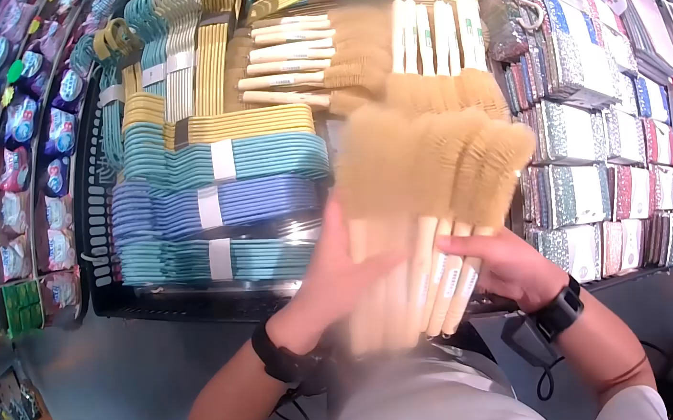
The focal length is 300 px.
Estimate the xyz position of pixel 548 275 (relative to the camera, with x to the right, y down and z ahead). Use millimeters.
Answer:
(211, 63, 233)

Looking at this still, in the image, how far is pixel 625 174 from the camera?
0.288 meters

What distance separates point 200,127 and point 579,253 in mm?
605

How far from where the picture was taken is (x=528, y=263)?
0.244 metres

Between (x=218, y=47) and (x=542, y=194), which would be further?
(x=218, y=47)

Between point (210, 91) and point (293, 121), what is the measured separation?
165 mm

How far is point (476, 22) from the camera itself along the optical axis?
1.245ft

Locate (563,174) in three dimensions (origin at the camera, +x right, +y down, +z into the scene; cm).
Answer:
(31.8, -6.1, 32.7)

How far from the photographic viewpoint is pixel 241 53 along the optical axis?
45.9cm

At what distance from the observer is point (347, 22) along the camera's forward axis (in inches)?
17.29

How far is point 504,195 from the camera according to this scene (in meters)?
0.245

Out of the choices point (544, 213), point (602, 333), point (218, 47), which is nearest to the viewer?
point (602, 333)

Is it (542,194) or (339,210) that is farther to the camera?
(542,194)

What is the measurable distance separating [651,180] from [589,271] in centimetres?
22.0

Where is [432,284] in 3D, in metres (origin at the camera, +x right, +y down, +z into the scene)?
(0.100, 0.078, 0.291)

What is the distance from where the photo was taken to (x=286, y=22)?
1.498 feet

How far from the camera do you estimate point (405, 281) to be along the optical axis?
277 mm

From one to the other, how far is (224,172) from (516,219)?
46.4cm

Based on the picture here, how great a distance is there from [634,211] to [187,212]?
69.2 centimetres

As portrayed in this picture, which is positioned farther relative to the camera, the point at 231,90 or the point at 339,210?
the point at 231,90

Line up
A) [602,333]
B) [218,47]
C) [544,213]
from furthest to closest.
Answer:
[218,47], [544,213], [602,333]

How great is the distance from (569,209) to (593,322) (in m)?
0.188

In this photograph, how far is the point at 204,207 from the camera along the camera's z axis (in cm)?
38.6
